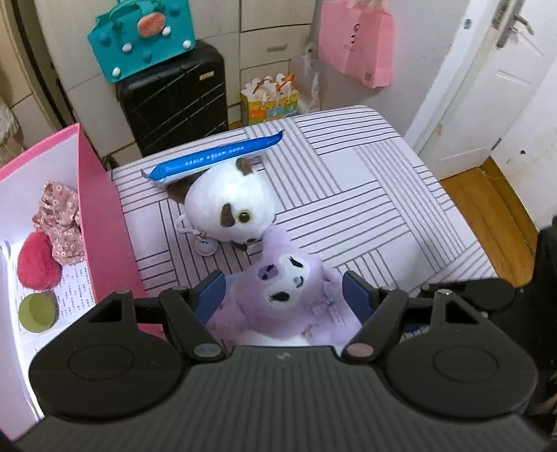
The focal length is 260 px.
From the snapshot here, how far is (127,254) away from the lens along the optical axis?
0.208 meters

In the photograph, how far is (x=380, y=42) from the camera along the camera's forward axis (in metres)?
0.627

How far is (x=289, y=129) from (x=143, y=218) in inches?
8.57

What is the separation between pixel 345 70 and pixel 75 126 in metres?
0.886

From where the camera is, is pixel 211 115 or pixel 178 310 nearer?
pixel 178 310

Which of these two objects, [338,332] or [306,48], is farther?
[306,48]

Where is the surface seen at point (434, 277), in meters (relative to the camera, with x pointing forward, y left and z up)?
(0.253, -0.175, -0.072)

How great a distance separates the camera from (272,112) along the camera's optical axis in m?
1.147

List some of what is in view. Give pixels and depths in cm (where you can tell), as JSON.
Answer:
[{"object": "red puff", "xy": [36, 260]}, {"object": "teal bag", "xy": [143, 38], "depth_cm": 53.3}, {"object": "floral cloth", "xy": [59, 218], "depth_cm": 18.6}, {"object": "white door", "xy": [487, 90], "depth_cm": 64.0}, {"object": "purple plush doll", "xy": [289, 299], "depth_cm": 16.6}, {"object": "green puff", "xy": [36, 311]}]

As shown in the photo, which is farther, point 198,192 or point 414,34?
point 414,34

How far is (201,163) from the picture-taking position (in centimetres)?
21.0

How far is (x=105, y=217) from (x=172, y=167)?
7.3 centimetres

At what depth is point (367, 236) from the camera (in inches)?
10.74

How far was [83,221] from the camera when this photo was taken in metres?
0.130

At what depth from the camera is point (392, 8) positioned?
572mm

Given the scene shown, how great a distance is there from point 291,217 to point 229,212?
96mm

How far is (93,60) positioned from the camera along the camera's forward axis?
59.4 cm

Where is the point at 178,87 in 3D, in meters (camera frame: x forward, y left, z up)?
(0.693, 0.318, 0.394)
